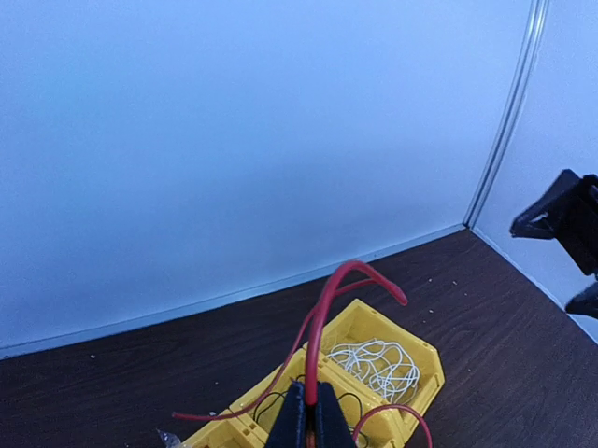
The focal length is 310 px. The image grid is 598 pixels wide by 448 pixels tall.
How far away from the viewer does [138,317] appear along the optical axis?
1.551 feet

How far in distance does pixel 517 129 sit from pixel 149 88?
794 mm

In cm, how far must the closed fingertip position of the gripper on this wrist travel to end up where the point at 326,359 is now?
29.0

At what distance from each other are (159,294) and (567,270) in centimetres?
87.8

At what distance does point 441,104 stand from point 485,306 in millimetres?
411

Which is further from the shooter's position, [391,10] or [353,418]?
[391,10]

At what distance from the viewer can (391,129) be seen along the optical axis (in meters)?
0.507

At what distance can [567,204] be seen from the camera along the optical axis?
0.202 m

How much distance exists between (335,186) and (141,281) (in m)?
0.352

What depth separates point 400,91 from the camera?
1.539ft

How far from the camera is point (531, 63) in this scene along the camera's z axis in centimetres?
54.4

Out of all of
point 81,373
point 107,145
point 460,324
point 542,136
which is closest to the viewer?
point 107,145

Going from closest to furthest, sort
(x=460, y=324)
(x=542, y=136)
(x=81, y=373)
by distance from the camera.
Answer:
1. (x=81, y=373)
2. (x=460, y=324)
3. (x=542, y=136)

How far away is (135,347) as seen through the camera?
0.414 m

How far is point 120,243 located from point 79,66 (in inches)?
9.49

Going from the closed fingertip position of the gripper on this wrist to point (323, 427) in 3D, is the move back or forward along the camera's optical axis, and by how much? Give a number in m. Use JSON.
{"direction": "back", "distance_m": 0.027}

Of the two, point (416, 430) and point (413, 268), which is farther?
point (413, 268)

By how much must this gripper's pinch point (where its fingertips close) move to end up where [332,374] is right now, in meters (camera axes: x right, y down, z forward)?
(0.029, 0.115, 0.253)

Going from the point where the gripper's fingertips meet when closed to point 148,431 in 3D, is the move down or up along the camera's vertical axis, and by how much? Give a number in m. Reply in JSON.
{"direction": "down", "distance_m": 0.205}

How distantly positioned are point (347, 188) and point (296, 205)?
3.82 inches

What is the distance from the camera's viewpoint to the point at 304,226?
0.538 metres

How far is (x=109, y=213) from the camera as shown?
1.171ft

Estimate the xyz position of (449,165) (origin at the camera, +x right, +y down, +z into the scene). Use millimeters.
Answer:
(321, -152, 646)

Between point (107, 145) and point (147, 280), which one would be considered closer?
point (107, 145)

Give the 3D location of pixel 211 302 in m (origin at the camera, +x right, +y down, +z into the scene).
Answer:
(-0.162, 0.119, 0.510)

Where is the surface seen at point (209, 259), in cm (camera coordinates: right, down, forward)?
(-15.3, 4.1, 48.0)

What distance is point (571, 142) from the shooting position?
0.520 m
